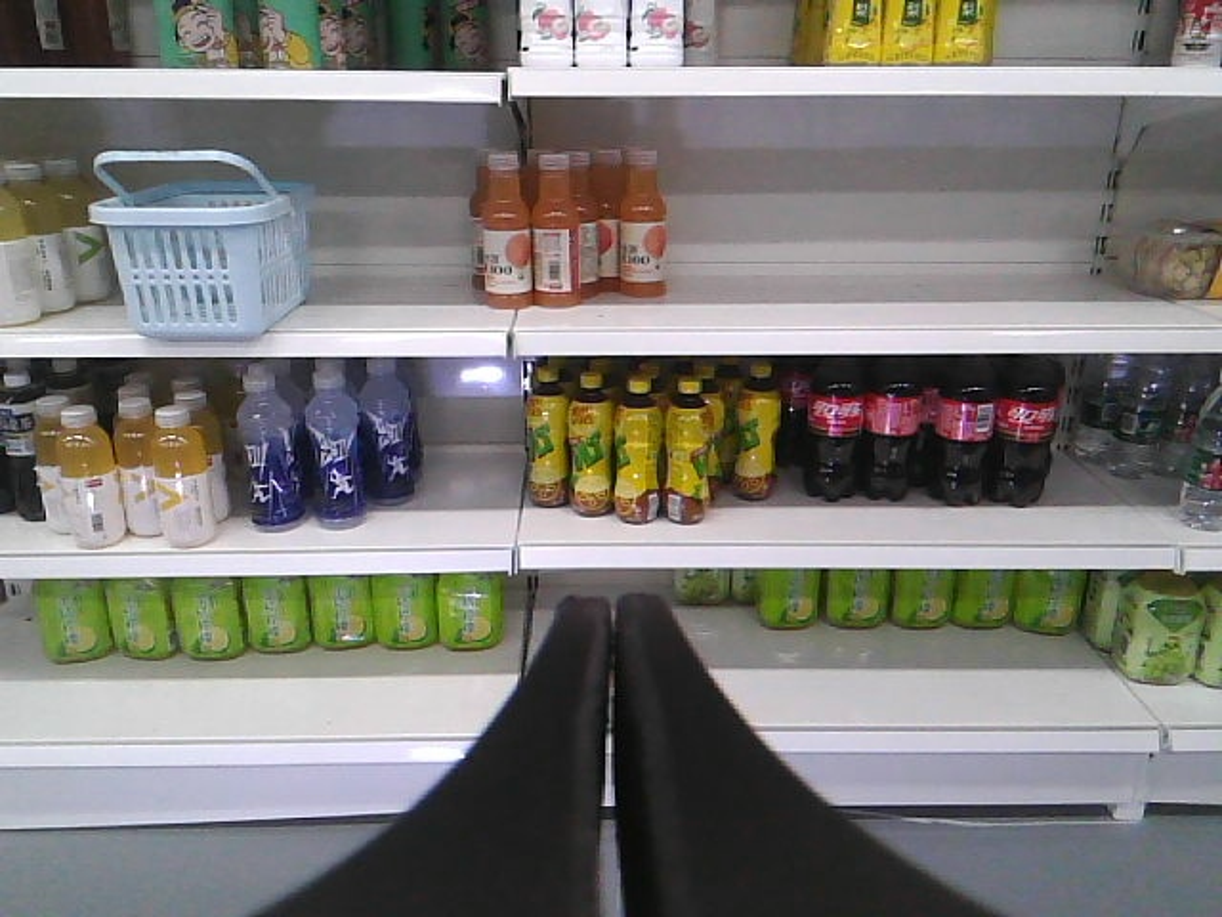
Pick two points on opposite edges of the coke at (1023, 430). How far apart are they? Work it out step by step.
Physical span ≈ 7.6 cm
Endpoints: (997, 426), (1052, 435)
Apparent span = √((1052 − 997)² + (435 − 426)²) = 56 px
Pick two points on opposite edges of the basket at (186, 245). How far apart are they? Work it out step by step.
Physical span ≈ 24.3 cm
Endpoints: (111, 245), (308, 245)
Apparent span = 308 − 111 = 197 px
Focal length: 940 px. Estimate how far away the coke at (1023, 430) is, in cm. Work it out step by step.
Distance from the camera = focal length × physical span / apparent span = 940 × 7.6 / 56 = 127.6 cm
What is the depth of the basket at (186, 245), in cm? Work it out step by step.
Distance from the camera = focal length × physical span / apparent span = 940 × 24.3 / 197 = 115.9 cm
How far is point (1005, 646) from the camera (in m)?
1.476
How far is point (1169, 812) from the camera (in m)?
1.380
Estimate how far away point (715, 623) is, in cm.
153.1
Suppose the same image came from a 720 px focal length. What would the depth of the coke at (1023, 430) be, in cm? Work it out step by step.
Distance from the camera = focal length × physical span / apparent span = 720 × 7.6 / 56 = 97.7 cm
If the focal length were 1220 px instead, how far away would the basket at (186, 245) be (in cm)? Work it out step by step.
Distance from the camera = focal length × physical span / apparent span = 1220 × 24.3 / 197 = 150.5 cm
